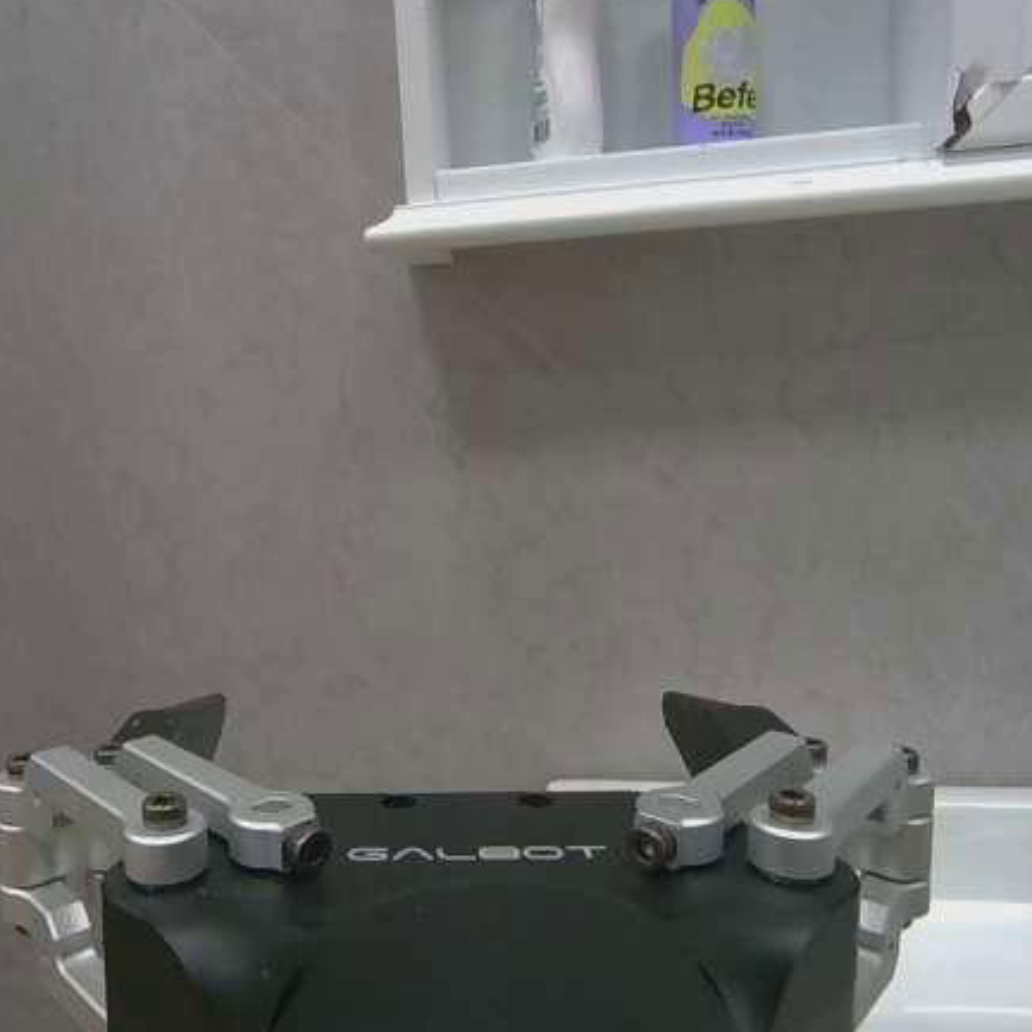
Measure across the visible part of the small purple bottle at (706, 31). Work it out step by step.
Real span ≈ 4.3 cm
Opposite edges: (673, 32), (754, 30)
Span in pixels = √((754 - 673)² + (32 - 30)²) = 81 px
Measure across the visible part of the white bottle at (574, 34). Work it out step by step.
Real span ≈ 3.6 cm
Opposite edges: (538, 35), (600, 34)
Span in pixels = √((600 - 538)² + (35 - 34)²) = 62 px
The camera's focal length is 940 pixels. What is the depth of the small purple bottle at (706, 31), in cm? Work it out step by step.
Depth = focal length × real span / span in pixels = 940 × 4.3 / 81 = 49.9 cm
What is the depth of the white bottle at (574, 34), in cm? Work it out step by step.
Depth = focal length × real span / span in pixels = 940 × 3.6 / 62 = 54.6 cm
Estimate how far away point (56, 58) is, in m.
0.667
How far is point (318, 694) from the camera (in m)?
0.708
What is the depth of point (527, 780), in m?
0.688
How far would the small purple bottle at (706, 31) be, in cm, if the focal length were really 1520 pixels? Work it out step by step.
Depth = focal length × real span / span in pixels = 1520 × 4.3 / 81 = 80.7 cm
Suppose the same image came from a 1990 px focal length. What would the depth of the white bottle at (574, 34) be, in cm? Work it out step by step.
Depth = focal length × real span / span in pixels = 1990 × 3.6 / 62 = 115.5 cm
